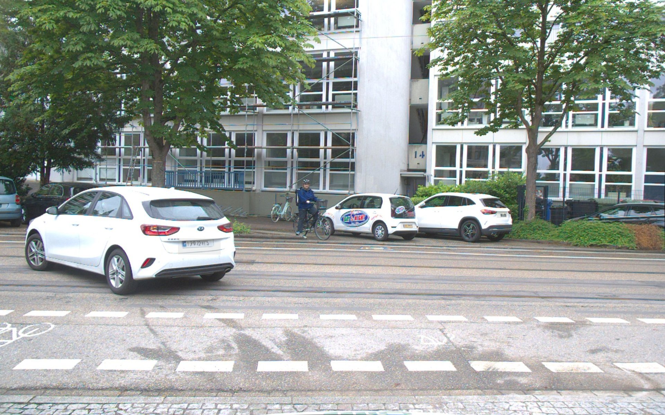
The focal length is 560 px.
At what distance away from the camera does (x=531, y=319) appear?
714 centimetres

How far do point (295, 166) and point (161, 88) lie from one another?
376 inches

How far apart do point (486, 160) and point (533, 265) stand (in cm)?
2504

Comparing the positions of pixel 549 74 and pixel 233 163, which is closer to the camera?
pixel 549 74

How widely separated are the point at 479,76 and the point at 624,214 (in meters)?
7.04

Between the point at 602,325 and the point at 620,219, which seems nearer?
the point at 602,325

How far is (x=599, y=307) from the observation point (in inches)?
316

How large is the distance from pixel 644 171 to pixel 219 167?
24.1m

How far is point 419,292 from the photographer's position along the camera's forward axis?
8727 mm

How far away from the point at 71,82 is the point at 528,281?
17.4 m

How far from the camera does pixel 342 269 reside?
1088cm

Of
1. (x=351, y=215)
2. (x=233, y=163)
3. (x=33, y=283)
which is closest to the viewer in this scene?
(x=33, y=283)

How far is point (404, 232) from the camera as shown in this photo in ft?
59.3

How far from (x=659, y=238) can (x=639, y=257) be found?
3.73 m

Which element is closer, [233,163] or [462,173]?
[233,163]

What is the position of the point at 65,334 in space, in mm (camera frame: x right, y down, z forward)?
(-2899, 1329, 5965)

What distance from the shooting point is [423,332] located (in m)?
6.41

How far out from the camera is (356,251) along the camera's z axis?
14.0 meters

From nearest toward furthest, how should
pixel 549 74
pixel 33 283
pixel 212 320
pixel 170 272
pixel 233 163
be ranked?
1. pixel 212 320
2. pixel 170 272
3. pixel 33 283
4. pixel 549 74
5. pixel 233 163

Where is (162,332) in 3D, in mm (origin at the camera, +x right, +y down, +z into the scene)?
(-1947, 1361, 6225)

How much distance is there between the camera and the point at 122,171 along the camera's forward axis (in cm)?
3235

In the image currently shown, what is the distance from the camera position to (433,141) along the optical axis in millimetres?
32456

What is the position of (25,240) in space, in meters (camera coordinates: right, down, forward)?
(-8.29, 0.93, 14.86)
